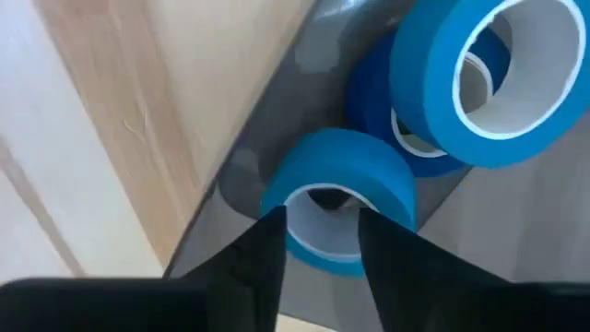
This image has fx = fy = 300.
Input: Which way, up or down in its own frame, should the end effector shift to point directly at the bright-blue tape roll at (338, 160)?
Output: up
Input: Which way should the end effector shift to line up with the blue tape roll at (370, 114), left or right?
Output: right
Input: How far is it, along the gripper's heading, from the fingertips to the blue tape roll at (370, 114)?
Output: 28mm
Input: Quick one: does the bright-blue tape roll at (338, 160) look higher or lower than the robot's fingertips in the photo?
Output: higher
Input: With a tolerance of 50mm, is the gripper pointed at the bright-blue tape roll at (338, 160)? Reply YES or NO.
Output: YES
